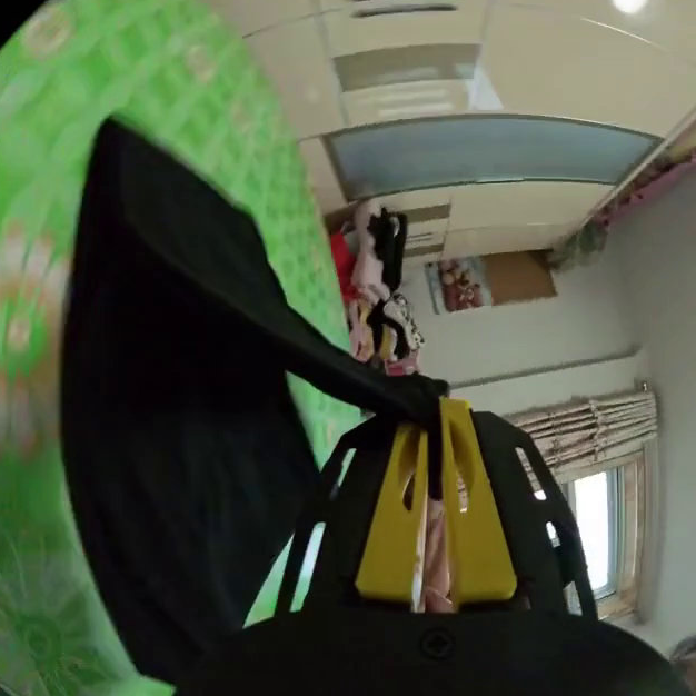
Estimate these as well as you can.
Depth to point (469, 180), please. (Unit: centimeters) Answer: 165.7 centimeters.
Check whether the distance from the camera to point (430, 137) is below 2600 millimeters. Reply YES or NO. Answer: YES.
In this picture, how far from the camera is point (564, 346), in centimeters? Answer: 259.9 centimeters.
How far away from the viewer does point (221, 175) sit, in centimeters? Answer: 47.9 centimeters.
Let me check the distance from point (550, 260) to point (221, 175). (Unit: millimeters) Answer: 3179 millimeters.
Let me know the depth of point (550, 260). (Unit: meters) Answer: 2.680 meters.
